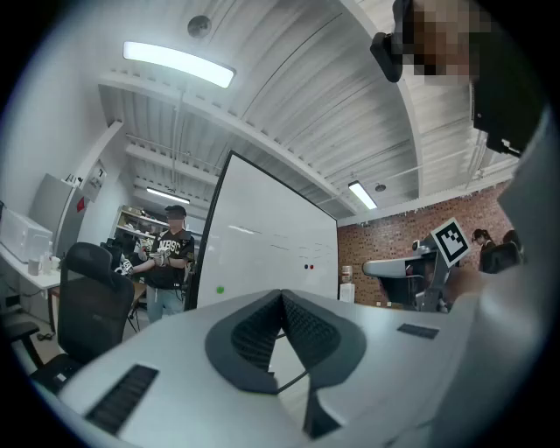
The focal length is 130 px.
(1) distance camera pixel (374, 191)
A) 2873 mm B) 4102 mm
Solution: A
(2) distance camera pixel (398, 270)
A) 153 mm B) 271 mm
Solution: A
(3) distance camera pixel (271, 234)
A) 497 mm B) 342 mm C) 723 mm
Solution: C
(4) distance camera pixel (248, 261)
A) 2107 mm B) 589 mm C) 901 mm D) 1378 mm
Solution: B
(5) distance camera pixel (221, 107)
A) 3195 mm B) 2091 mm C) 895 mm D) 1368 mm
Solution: D
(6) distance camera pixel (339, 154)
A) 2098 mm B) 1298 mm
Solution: A
